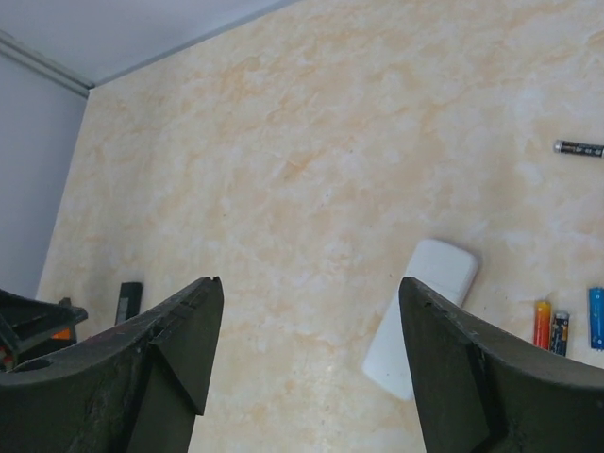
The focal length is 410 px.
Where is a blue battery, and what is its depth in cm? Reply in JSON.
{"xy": [596, 293], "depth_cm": 28.7}
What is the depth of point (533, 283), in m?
0.318
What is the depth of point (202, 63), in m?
0.646
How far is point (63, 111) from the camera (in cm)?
85.1
